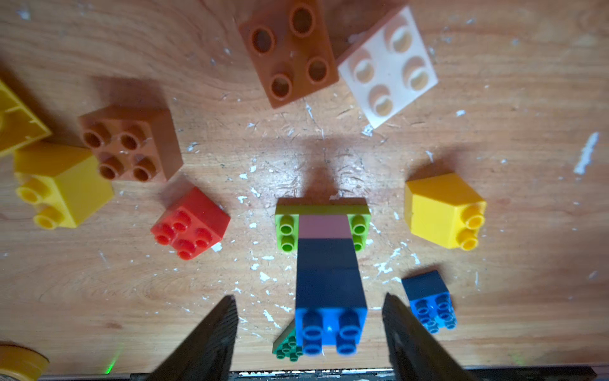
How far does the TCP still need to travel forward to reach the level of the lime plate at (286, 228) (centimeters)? ~5.1 centimeters
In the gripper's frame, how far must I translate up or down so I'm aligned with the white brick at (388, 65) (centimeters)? up: 8.9 centimeters
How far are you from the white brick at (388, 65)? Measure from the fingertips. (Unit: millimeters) ~102 millimeters
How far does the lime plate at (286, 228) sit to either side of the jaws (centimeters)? left: 1.4 centimeters
